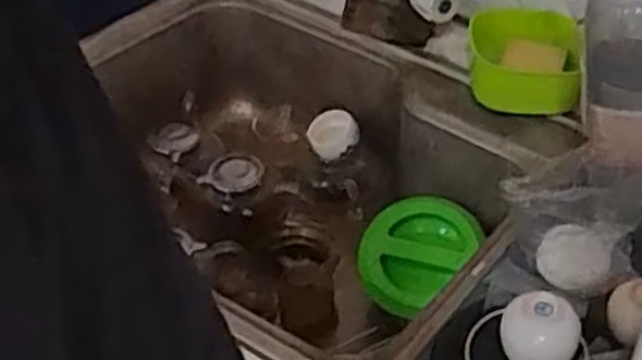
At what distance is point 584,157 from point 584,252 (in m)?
0.080

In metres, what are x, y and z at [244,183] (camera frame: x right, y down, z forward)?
(-0.087, 0.003, 1.035)

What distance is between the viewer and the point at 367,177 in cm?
104.6

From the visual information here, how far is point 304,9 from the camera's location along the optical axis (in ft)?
3.627

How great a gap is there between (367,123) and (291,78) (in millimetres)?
142

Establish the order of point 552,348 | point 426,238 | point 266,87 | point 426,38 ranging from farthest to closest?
point 266,87 → point 426,38 → point 426,238 → point 552,348

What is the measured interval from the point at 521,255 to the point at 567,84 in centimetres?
22.6

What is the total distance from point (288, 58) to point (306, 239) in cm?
24.9

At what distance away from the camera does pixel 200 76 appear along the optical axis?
1261 millimetres

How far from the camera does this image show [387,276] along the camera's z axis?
912 mm

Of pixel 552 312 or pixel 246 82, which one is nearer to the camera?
pixel 552 312

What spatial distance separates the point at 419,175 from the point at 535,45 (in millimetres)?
203

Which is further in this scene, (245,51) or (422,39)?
(245,51)

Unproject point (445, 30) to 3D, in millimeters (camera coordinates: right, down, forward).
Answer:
(151, -183, 1030)

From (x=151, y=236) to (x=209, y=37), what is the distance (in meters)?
0.937

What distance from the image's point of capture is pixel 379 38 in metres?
1.019

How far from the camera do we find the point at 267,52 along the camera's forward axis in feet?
3.808

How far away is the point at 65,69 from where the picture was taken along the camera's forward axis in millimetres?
301

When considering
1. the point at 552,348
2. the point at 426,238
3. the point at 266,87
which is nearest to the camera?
the point at 552,348

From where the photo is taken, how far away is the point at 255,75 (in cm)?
119.8

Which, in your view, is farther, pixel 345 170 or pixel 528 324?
pixel 345 170

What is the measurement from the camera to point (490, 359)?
2.068 ft

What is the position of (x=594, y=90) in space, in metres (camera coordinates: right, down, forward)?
(0.245, -0.080, 0.737)
